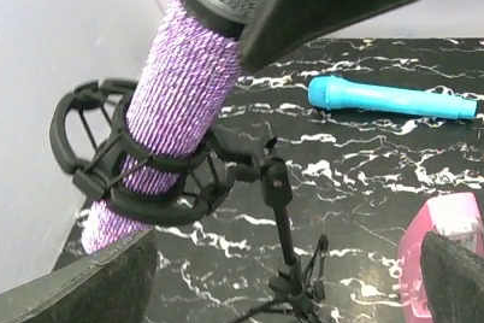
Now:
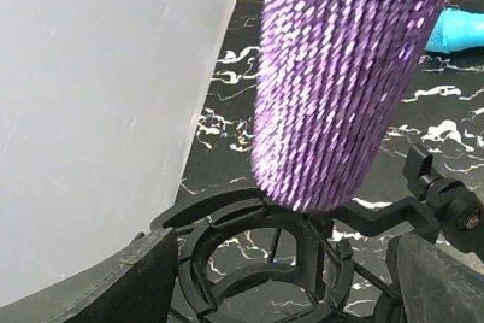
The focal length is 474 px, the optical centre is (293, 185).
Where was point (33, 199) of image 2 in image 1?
out of view
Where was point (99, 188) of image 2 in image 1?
[14, 182]
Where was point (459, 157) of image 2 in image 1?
[328, 189]
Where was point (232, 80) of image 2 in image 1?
hidden
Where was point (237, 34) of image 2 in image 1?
hidden
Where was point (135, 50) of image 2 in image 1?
[66, 67]
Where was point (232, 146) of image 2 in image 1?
hidden
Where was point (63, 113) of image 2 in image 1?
out of view
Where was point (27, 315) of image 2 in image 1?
on the gripper
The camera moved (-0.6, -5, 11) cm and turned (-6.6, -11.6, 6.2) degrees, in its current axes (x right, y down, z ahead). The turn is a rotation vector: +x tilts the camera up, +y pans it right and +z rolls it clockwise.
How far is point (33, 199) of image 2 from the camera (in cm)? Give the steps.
Match in image 1: out of view, so can't triangulate
Depth ≈ 48.7 cm
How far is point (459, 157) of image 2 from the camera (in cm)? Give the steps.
Match in image 1: (328, 189)
Lens distortion: small
With the camera's turn undone = (328, 189) rotated by (6.6, 11.6, -6.2) degrees = (425, 124)
Disparity in x = 425 - 459 = -34 px
Pixels from centre = 425 - 293 = 132 px
Depth = (focal length × move right - pixels from centre × move ahead) / disparity = (474 × (-0.6) - 132 × 11) / (-34) = (-284.4 - 1452) / (-34) = -1736.4 / (-34) = 51.1 cm
